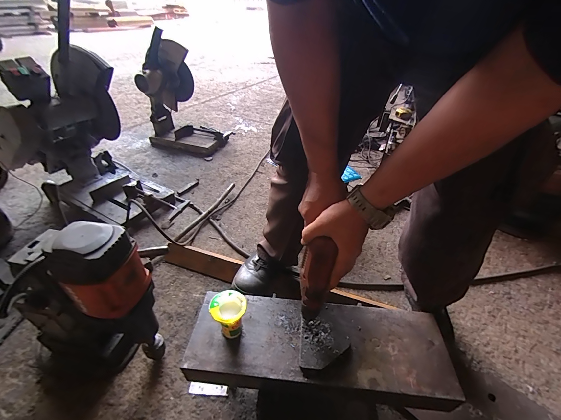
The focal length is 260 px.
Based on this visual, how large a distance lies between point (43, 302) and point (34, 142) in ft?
2.272

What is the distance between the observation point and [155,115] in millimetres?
1547

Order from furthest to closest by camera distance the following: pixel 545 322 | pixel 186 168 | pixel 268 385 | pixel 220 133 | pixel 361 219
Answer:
1. pixel 220 133
2. pixel 186 168
3. pixel 545 322
4. pixel 268 385
5. pixel 361 219

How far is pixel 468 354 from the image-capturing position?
2.441 feet

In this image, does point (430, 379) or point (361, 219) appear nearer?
point (361, 219)

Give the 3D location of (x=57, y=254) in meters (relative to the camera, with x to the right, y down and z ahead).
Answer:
(-0.351, 0.071, 0.412)

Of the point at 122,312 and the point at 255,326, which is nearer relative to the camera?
the point at 122,312

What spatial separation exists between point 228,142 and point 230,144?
23 millimetres

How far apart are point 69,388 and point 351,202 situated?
81.6 centimetres

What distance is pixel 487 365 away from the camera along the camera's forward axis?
721mm

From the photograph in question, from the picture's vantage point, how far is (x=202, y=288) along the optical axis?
2.896ft

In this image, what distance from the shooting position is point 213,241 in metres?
1.054

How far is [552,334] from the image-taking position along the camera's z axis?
80.0cm

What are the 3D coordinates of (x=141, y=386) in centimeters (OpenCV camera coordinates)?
(-34.7, 44.1, 65.5)

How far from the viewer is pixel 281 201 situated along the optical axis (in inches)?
23.56

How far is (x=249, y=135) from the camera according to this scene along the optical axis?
1.823 meters

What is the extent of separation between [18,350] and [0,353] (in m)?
0.039

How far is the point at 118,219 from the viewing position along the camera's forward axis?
1.038 m

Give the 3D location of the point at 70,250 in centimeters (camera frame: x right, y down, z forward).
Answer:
(-32.7, 6.4, 40.8)

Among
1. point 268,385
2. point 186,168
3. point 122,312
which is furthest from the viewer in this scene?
point 186,168

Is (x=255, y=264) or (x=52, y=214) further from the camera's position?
(x=52, y=214)

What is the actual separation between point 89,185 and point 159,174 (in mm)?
320

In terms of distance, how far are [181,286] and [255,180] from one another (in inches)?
27.45
